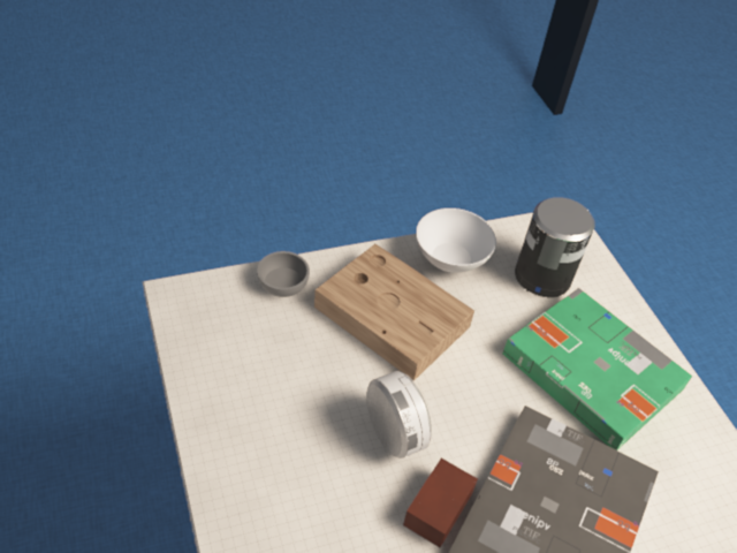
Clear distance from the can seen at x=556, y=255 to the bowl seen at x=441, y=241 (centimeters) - 3.2 cm
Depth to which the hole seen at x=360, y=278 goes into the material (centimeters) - 1.1 cm
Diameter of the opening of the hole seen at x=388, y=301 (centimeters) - 2.7 cm
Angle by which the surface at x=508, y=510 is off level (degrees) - 0 deg
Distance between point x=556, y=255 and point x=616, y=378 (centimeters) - 15.9 cm
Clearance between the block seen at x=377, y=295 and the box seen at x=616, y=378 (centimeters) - 5.1 cm
